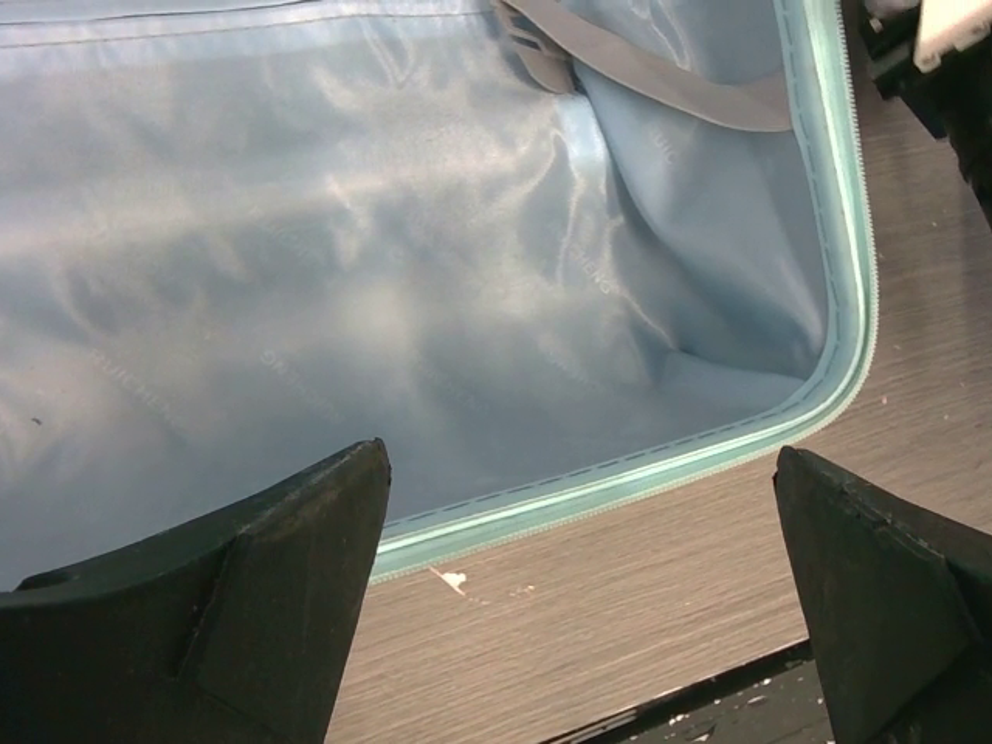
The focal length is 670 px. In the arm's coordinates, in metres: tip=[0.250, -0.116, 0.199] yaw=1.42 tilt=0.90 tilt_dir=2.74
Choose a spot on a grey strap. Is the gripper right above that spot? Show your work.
Grey strap: pixel (740, 107)
Where the gripper would land: (472, 408)
Gap right in the image ≈ 0.096 m
Gap up in the image ≈ 0.124 m
Image right, in the arm's axes = (cos(yaw), sin(yaw)) = (cos(1.42), sin(1.42)) = (0.150, 0.989)
Image up, in the arm's axes = (-sin(yaw), cos(yaw)) = (-0.989, 0.150)
Move = gap right × image right + gap up × image up = 0.096 × (0.150, 0.989) + 0.124 × (-0.989, 0.150) = (-0.108, 0.114) m
Target = tip + move = (0.250, -0.116) + (-0.108, 0.114) = (0.142, -0.002) m
Distance to move = √((-0.108)² + 0.114²) = 0.157 m
Lined up (within 0.02 m)? 0.157 ≥ 0.02, so no
